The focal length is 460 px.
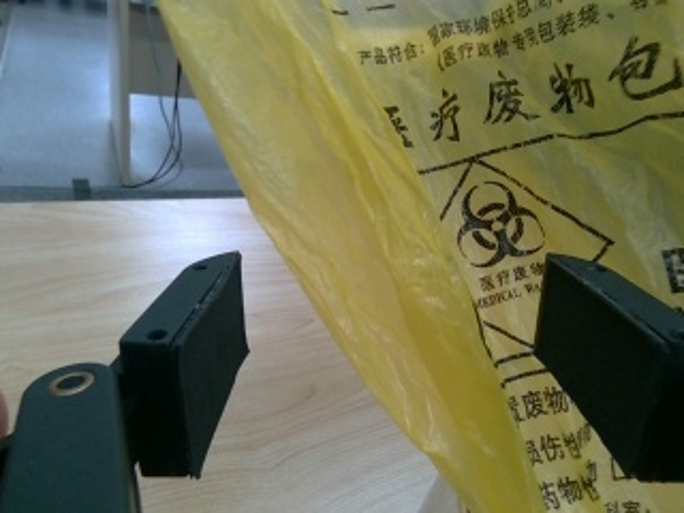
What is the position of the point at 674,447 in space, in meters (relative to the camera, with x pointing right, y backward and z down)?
(0.045, -0.062, 0.026)

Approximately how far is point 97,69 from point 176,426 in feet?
9.202

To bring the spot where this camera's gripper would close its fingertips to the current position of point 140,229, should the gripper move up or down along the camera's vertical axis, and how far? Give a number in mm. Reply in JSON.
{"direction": "up", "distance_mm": 30}

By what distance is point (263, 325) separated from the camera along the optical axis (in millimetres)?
353

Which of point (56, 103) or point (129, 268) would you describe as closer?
point (129, 268)

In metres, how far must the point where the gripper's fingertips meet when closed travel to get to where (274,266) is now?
0.310

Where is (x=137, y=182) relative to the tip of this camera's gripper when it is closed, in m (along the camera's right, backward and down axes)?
(-0.747, -1.562, -0.273)

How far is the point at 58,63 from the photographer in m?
2.330

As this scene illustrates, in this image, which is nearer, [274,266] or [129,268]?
[129,268]

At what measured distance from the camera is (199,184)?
5.876ft

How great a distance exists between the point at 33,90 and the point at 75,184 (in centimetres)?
81.0

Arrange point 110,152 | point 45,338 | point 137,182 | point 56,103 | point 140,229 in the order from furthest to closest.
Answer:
point 56,103
point 110,152
point 137,182
point 140,229
point 45,338

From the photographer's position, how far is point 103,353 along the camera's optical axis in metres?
0.300

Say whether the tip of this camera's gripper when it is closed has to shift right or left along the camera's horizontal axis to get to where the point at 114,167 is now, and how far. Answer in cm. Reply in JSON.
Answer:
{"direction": "left", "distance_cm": 84.9}

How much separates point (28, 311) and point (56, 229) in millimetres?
94

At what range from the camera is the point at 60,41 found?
257.9cm

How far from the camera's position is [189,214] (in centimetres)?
44.3

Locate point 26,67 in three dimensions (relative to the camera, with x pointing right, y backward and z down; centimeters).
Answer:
(-150.0, -220.5, -90.2)

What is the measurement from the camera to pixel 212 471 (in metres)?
0.259

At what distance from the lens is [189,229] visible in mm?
425

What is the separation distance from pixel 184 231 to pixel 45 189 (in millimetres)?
1363

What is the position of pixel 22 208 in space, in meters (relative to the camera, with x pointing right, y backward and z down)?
(-0.270, -0.392, -0.041)

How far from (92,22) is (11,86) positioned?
49.35 inches

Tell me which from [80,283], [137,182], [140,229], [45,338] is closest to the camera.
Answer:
[45,338]

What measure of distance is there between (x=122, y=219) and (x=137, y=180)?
55.14 inches

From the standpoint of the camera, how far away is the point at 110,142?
1.849 meters

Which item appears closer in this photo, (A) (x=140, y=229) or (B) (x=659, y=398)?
(B) (x=659, y=398)
